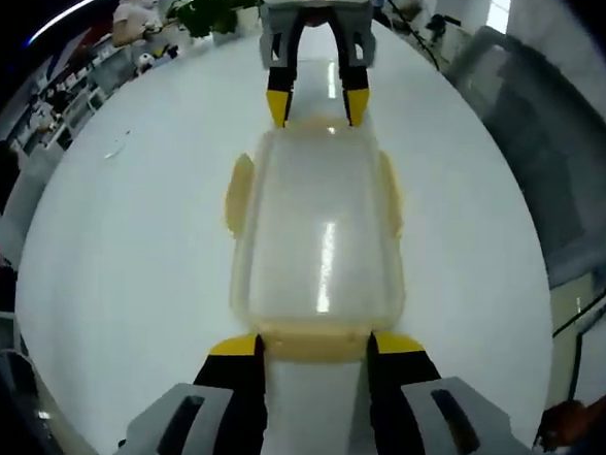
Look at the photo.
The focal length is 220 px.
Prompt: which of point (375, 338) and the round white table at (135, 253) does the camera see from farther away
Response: the round white table at (135, 253)

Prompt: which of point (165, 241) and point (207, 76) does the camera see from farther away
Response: point (207, 76)

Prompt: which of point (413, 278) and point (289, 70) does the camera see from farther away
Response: point (289, 70)

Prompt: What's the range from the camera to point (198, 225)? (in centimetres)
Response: 16.6 cm

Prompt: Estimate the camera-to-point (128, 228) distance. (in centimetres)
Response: 17.4 cm

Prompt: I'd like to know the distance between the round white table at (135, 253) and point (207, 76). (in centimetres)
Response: 37.2 cm

